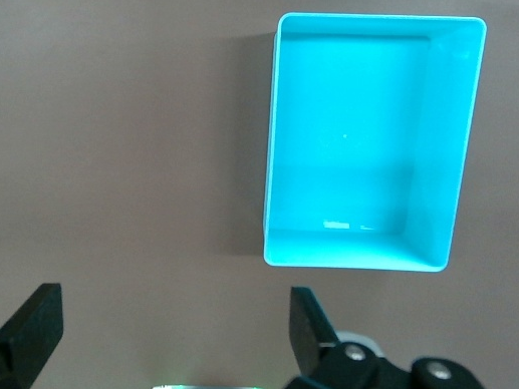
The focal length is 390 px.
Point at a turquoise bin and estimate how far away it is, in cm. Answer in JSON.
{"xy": [373, 90], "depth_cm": 56.2}
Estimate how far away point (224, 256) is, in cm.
62.2
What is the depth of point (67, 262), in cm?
63.4
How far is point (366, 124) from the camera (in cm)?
57.3
